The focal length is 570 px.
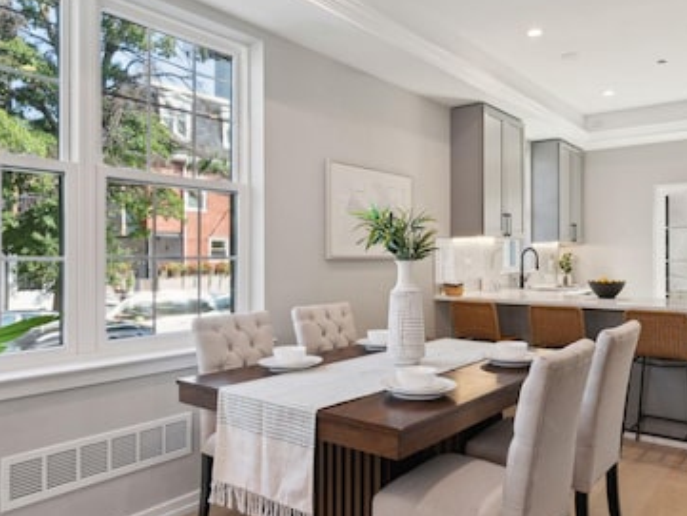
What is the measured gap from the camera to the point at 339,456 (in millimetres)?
2224

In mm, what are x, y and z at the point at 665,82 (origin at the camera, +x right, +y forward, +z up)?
(3085, 5243, 1674)

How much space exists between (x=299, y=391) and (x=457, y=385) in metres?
0.62

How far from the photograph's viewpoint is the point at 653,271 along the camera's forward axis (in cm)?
638

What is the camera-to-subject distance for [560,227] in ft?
20.9

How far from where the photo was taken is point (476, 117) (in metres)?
4.97

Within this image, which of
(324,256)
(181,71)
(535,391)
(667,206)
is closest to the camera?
(535,391)

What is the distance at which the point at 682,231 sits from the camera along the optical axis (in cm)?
623

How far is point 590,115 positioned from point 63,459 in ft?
20.2

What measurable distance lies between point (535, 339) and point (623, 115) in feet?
11.7

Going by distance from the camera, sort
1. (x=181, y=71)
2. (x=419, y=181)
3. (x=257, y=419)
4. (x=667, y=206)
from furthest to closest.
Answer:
(x=667, y=206) > (x=419, y=181) > (x=181, y=71) > (x=257, y=419)

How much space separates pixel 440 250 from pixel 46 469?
11.1ft

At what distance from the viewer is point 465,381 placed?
7.67 ft

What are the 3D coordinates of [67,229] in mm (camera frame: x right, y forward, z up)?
(-1279, 2820, 132)

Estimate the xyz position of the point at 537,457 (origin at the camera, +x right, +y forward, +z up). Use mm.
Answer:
(595, 1701, -610)

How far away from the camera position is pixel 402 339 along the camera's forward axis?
2646 mm

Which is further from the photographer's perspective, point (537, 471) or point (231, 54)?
point (231, 54)

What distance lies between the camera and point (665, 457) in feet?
11.8

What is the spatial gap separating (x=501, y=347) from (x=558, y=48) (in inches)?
114

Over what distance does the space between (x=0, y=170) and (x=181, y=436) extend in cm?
154

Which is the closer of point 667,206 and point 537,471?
point 537,471

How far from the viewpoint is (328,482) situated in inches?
89.1

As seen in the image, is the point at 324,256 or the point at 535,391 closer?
the point at 535,391
